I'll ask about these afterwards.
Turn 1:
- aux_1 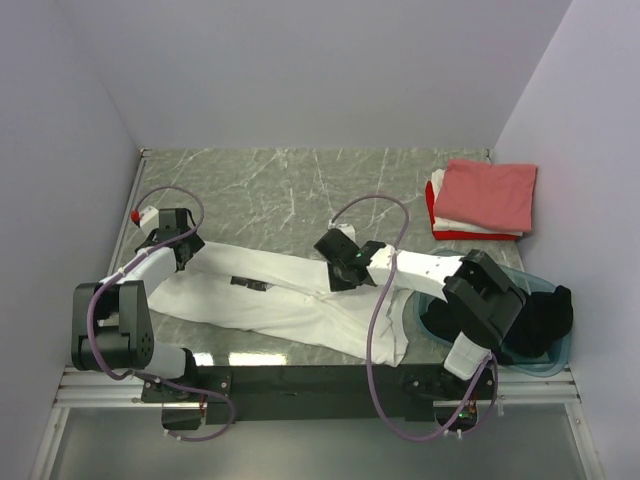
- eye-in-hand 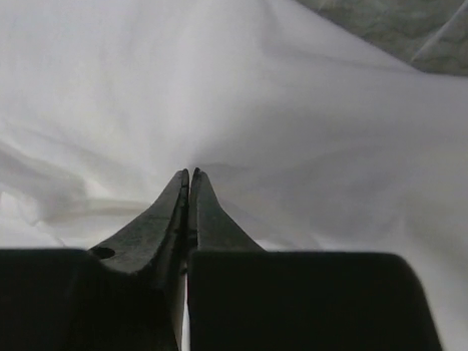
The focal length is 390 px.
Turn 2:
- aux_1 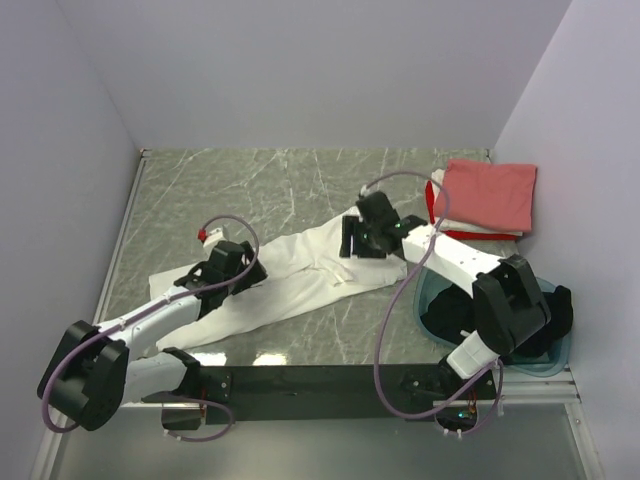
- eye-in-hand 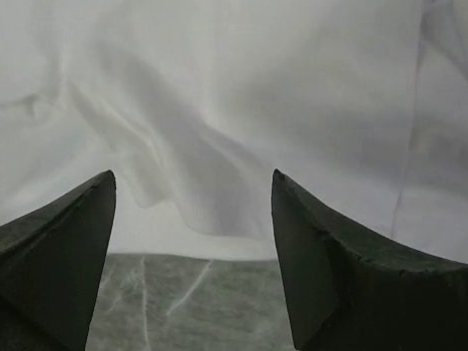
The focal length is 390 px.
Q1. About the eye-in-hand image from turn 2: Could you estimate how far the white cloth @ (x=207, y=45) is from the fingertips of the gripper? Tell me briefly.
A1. From the end effector fingertips to the white cloth @ (x=207, y=45) it is 8.2 cm.

